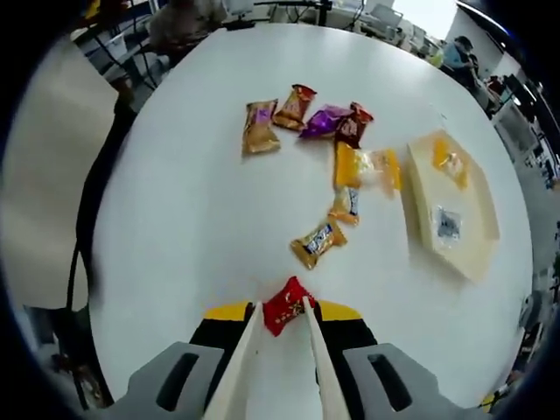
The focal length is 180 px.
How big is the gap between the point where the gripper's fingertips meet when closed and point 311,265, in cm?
2.7

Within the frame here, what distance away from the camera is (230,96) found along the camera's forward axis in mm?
214

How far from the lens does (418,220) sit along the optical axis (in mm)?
164

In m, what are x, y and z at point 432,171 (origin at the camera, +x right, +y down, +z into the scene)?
(0.195, -0.057, 0.179)

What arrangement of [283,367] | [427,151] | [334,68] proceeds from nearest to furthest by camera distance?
1. [283,367]
2. [427,151]
3. [334,68]

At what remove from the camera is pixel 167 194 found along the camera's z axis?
16.7cm

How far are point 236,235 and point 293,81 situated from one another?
23.9 cm

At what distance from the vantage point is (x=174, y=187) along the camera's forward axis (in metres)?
0.170

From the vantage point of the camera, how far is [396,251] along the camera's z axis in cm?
15.5

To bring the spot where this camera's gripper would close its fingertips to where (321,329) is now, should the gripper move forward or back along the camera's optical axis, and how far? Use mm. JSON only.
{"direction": "back", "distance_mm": 57}

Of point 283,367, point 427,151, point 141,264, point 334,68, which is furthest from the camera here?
point 334,68

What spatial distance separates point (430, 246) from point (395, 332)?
9.3 cm

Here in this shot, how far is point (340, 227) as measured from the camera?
0.527 feet

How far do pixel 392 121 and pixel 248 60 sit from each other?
277 mm

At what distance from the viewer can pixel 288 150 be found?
0.184m

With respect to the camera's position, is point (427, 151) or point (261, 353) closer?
point (261, 353)

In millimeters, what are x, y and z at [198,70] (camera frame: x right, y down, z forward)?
(-166, -284, 250)

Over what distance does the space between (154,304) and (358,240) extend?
20.5 centimetres

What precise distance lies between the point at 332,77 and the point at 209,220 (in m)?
0.291

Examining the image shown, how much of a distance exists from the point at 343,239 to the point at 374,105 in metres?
0.216

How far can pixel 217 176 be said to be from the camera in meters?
0.174

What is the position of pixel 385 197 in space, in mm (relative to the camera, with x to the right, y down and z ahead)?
(106, -19, 171)

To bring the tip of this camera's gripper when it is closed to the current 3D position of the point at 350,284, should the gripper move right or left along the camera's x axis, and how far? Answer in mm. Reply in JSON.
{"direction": "right", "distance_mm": 47}

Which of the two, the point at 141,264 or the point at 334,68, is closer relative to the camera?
the point at 141,264

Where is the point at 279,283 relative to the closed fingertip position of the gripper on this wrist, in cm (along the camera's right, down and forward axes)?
(-1.4, 0.1, 1.8)

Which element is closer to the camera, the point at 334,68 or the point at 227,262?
the point at 227,262

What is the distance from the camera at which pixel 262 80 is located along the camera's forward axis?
22.8 cm
